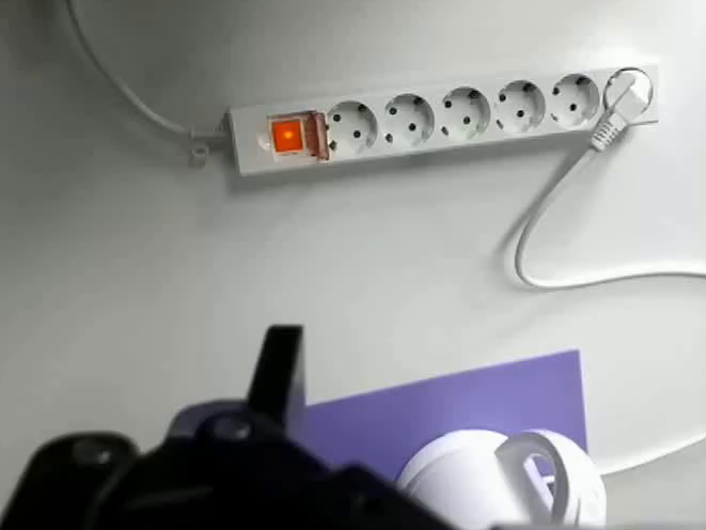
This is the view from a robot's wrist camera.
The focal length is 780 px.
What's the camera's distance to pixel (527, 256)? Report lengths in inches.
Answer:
Roughly 25.5 in.
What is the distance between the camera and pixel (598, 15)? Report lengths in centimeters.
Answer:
It's 60.2 cm away.
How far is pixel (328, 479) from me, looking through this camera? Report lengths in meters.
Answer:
It's roughly 0.097 m from the lens.
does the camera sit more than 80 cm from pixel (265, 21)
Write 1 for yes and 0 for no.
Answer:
0
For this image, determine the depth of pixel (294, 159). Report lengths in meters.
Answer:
Roughly 0.577 m from the viewpoint.
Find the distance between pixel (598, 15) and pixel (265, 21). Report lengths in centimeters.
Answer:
About 25.5 cm apart.
